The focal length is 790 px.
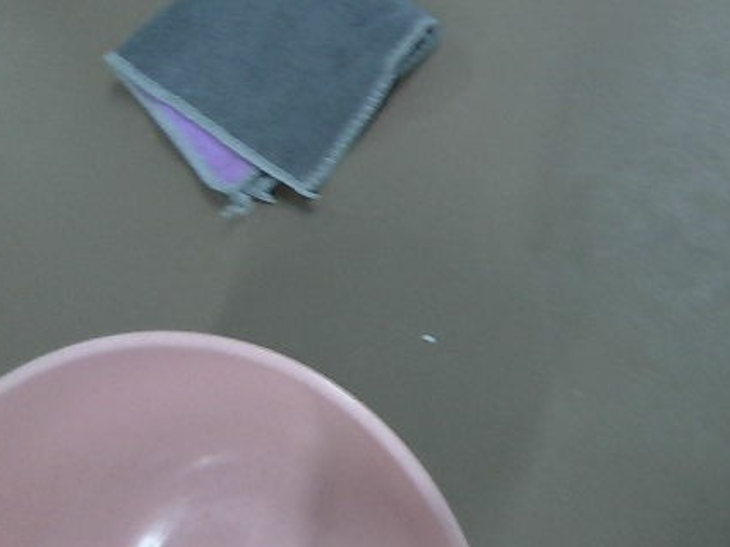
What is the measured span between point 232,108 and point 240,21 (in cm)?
5.0

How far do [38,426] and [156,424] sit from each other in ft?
0.095

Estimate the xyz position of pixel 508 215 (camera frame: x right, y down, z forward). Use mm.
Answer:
(61, -25, 335)

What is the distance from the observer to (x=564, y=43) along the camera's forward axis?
14.11 inches

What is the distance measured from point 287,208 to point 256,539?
0.170 m

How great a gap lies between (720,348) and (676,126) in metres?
0.100

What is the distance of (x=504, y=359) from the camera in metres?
0.313

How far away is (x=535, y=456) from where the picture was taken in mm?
297

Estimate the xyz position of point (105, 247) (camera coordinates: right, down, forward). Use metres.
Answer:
(-0.120, -0.012, 0.375)

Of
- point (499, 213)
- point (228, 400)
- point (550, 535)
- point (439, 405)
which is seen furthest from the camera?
point (499, 213)

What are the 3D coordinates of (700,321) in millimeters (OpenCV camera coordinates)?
(130, 19, 300)

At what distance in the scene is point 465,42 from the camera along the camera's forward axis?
37.1cm

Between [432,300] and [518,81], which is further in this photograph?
[518,81]

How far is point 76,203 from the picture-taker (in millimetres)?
388

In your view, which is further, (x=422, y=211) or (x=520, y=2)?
(x=520, y=2)

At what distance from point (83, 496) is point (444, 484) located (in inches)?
5.43

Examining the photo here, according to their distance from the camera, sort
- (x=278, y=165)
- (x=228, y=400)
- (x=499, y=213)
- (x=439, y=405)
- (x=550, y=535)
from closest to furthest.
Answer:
(x=228, y=400) < (x=550, y=535) < (x=439, y=405) < (x=499, y=213) < (x=278, y=165)

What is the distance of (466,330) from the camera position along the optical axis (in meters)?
0.321

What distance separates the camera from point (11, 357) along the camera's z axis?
1.199ft

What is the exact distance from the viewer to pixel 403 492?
0.203 meters

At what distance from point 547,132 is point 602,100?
0.029 meters

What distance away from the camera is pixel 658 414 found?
0.292 metres
